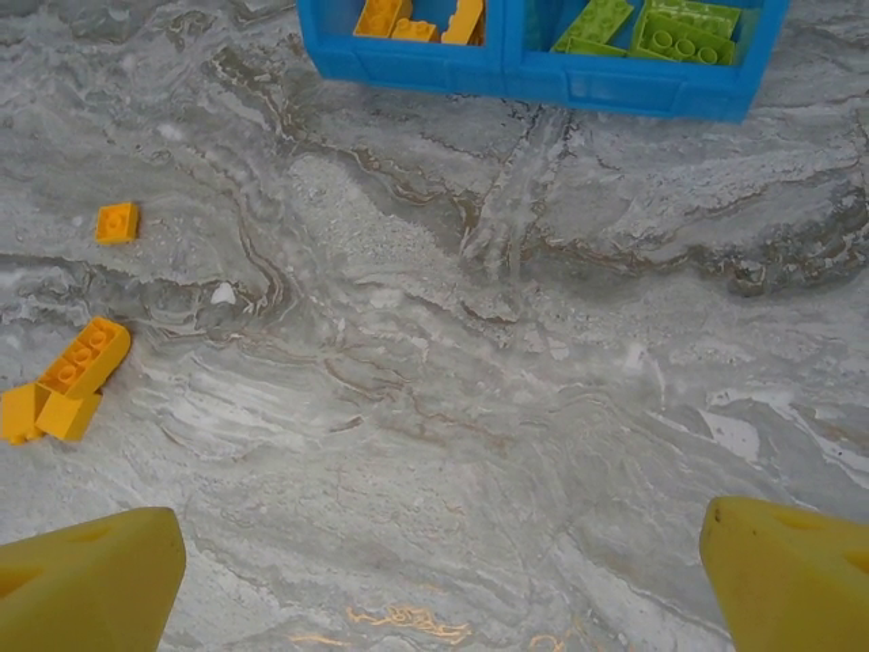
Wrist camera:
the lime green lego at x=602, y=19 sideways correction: 12.1 centimeters right.
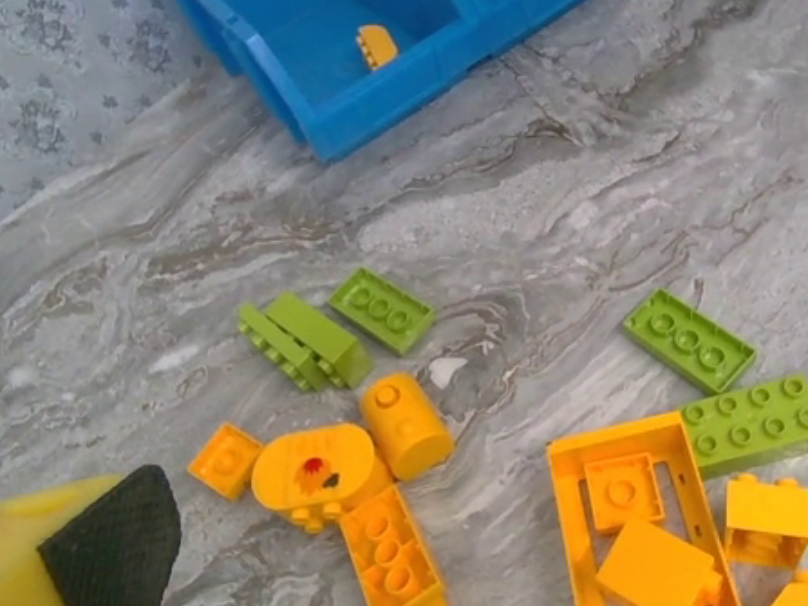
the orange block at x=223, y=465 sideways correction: 15.4 centimeters left.
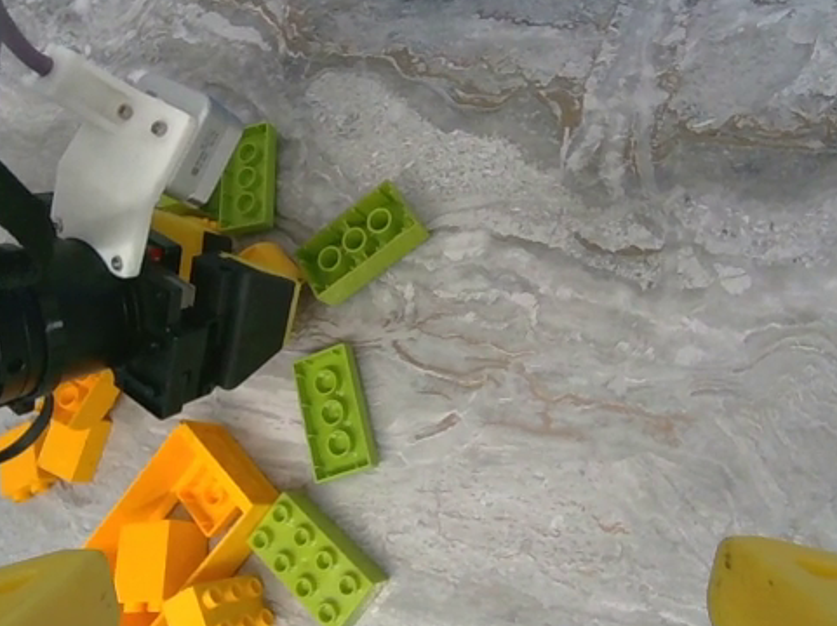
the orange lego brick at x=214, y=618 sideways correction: 8.6 centimeters left.
